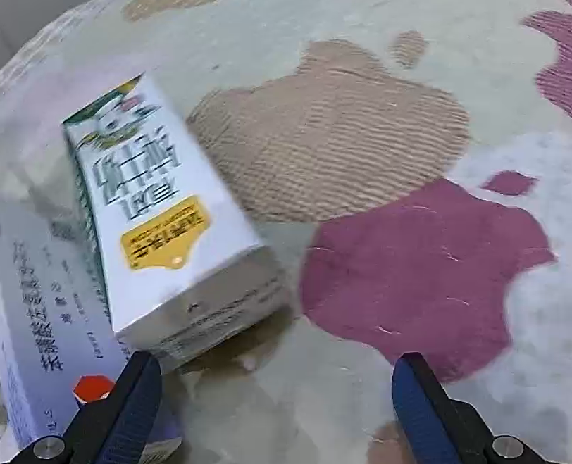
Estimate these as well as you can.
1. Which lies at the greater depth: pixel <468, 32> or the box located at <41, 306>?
pixel <468, 32>
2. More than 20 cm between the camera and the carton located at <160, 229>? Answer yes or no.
no
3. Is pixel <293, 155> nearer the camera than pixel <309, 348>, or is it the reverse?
pixel <309, 348>
